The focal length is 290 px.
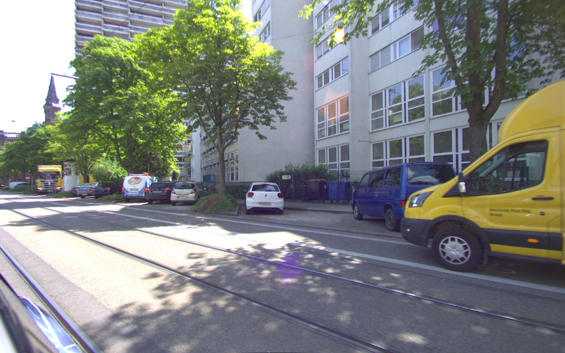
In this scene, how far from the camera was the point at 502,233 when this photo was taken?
434cm

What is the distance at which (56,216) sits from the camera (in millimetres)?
13574

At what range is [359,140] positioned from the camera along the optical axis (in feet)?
74.4

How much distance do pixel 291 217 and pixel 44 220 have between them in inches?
412

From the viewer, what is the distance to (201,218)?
42.3 ft

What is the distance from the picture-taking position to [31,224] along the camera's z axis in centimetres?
1109

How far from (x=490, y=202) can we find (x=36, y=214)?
62.8 ft

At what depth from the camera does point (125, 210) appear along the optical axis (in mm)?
17383

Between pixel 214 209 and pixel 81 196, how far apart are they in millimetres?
20968

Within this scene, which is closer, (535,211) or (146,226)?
(535,211)

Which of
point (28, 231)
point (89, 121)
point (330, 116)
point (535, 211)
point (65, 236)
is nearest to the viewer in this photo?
point (535, 211)

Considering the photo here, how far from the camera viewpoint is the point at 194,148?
42798 mm

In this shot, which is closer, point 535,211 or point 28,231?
point 535,211

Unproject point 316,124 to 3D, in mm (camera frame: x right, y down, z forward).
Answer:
(3557, -4633, 27524)

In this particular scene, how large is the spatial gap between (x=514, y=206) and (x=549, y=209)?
371 mm

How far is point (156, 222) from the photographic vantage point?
11292mm

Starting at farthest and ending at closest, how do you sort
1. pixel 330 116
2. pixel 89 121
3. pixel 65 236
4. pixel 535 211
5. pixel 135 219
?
pixel 330 116, pixel 89 121, pixel 135 219, pixel 65 236, pixel 535 211

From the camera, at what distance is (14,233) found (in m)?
9.11

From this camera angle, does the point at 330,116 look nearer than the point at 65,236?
No

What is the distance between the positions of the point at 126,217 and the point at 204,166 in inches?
1189

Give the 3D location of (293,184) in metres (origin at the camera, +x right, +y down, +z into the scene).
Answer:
(1.09, 0.61, 20.94)

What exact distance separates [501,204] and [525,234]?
18.8 inches

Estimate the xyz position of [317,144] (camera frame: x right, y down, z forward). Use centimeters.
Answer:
(369, -279, 2712)
